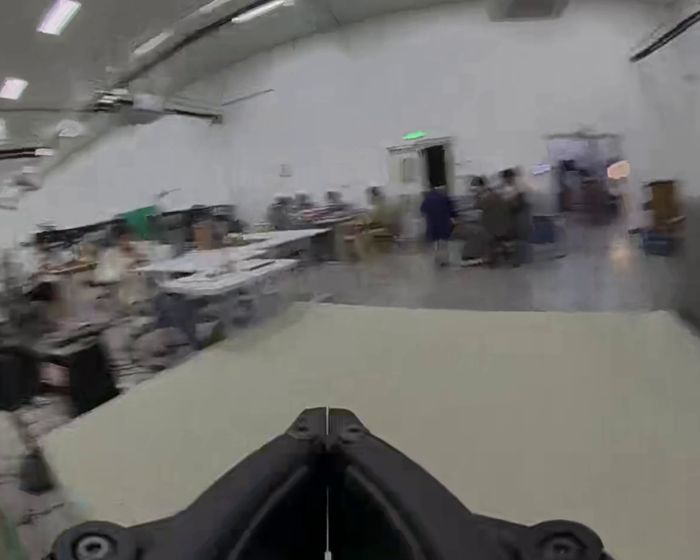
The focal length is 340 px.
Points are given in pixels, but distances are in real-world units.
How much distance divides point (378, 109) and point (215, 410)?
744.1 centimetres

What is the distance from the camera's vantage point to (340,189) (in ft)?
25.659

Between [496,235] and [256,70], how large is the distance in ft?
24.859

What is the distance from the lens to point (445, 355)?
3.721ft

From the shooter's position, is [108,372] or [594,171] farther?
[594,171]

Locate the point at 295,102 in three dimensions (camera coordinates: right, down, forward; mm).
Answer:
(-1309, -4435, 7590)

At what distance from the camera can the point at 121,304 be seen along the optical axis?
7.913 ft

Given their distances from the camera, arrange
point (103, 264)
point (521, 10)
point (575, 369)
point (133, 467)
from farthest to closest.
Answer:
1. point (521, 10)
2. point (103, 264)
3. point (575, 369)
4. point (133, 467)

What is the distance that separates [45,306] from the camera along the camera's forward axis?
2905 millimetres

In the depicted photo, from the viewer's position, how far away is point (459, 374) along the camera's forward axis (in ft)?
3.274

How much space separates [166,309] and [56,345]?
102.8 centimetres

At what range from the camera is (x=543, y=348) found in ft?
3.474

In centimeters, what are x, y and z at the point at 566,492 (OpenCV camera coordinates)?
(42.0, 40.8, 48.2)

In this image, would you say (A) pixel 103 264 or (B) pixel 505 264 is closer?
(A) pixel 103 264

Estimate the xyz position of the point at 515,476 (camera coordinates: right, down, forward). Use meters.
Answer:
(0.340, 0.398, 0.564)

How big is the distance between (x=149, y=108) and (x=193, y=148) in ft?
13.321

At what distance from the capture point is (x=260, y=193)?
870.3 cm

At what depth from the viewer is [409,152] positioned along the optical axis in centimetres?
697.2

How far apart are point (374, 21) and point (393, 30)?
0.544m

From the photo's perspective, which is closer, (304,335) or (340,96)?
(304,335)

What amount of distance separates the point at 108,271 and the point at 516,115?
7.341 meters

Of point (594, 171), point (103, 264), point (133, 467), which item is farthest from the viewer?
point (594, 171)

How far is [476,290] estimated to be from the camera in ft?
11.466
